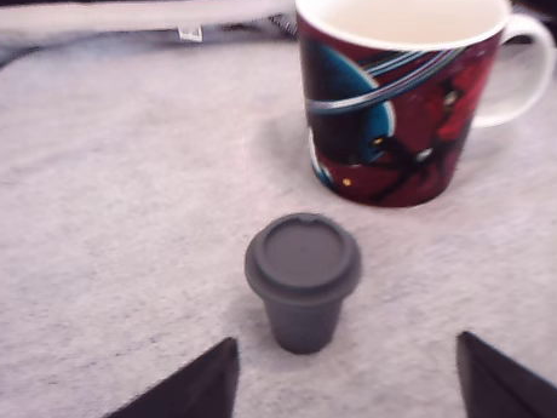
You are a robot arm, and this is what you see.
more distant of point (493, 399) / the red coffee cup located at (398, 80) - the red coffee cup located at (398, 80)
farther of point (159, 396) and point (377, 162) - point (377, 162)
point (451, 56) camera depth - 19 cm
